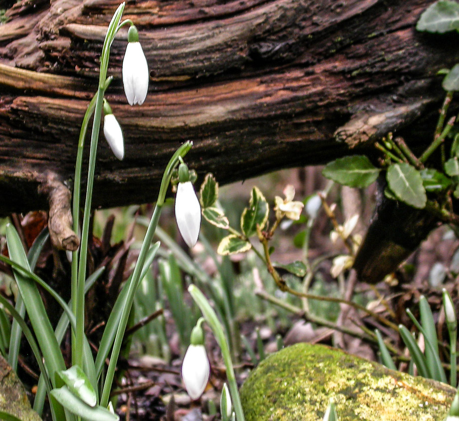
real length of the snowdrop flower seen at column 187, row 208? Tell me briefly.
Estimated 30 millimetres.
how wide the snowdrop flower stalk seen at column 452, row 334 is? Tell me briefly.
Around 4 millimetres across.
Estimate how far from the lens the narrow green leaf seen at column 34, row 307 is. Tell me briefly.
Roughly 283 millimetres from the viewpoint.
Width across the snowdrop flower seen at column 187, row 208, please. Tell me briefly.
Approximately 9 millimetres.
